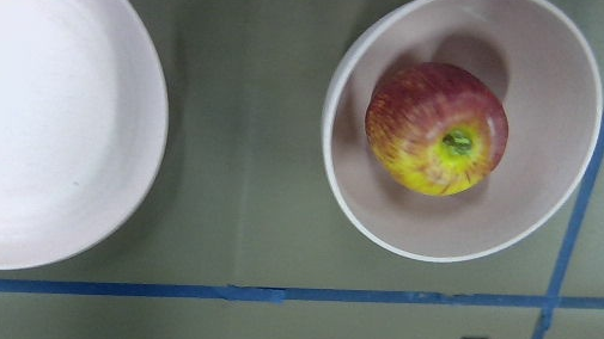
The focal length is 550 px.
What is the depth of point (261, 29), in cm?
32.6
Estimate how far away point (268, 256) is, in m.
0.378
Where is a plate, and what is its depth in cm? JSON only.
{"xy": [14, 94], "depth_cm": 32.0}
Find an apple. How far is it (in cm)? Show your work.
Location: (437, 124)
Opposite edges: (392, 75), (480, 179)
Span in pixels = sqrt((480 - 392)^2 + (179 - 75)^2) = 136 px
Physical span: about 7.3 cm
Depth = focal length * physical span / span in pixels = 550 * 7.3 / 136 = 29.5 cm
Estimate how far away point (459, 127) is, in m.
0.282
